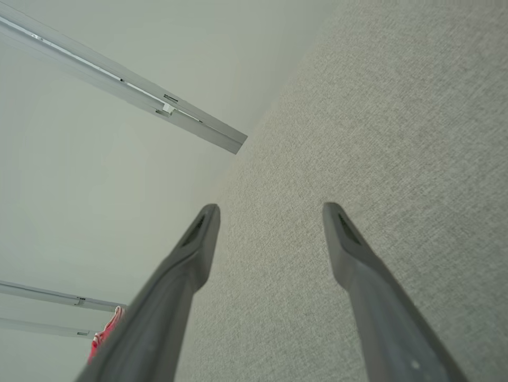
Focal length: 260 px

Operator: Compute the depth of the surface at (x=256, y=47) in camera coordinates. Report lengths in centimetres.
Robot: It's about 62.0 centimeters away.
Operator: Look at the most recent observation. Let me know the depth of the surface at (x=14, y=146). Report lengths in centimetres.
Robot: Roughly 70.8 centimeters.
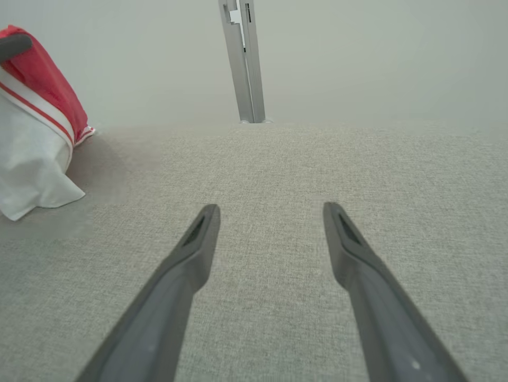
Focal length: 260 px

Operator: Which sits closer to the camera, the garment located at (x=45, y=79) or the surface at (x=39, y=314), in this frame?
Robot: The surface at (x=39, y=314) is nearer the lens.
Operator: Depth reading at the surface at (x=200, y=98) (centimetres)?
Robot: 71.0 centimeters.
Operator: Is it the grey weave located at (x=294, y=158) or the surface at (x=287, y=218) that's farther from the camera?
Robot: I think the grey weave located at (x=294, y=158).
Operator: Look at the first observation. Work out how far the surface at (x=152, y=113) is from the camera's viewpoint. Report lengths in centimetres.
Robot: Around 69.6 centimeters.
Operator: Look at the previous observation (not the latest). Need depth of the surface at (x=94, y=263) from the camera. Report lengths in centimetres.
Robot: The depth is 103.4 centimeters.
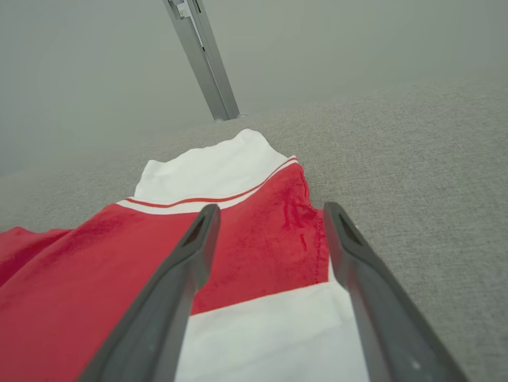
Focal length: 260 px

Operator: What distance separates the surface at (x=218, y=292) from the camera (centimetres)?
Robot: Close to 14.2 centimeters.
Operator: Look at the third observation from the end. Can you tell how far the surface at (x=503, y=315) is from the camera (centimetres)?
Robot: 10.0 centimeters or so.
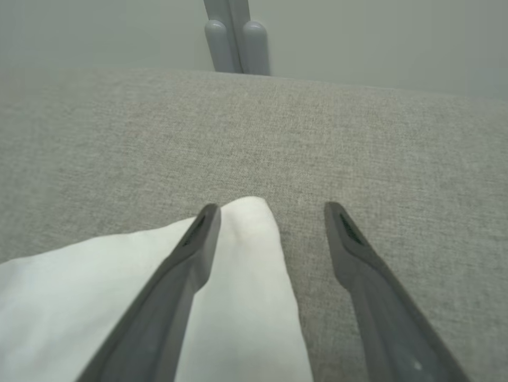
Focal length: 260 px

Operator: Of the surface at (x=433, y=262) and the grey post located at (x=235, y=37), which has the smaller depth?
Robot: Should be the surface at (x=433, y=262).
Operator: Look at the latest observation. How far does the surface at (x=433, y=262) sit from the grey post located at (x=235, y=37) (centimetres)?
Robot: Looks like 44.1 centimeters.
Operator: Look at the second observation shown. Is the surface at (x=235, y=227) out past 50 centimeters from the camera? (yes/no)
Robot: No
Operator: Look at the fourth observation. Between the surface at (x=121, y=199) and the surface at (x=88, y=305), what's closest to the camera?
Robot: Closer: the surface at (x=88, y=305)
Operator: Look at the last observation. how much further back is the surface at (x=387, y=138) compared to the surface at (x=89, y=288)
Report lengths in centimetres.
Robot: My estimate is 3.5 centimeters.
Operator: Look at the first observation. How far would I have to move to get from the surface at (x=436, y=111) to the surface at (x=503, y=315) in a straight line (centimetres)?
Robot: My estimate is 11.2 centimeters.
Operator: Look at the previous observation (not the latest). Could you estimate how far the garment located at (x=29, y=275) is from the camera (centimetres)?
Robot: That's 19.3 centimeters.
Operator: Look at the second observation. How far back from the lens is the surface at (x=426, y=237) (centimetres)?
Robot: Looks like 18.2 centimeters.
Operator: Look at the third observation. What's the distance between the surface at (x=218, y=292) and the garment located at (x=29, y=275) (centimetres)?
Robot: My estimate is 15.6 centimeters.
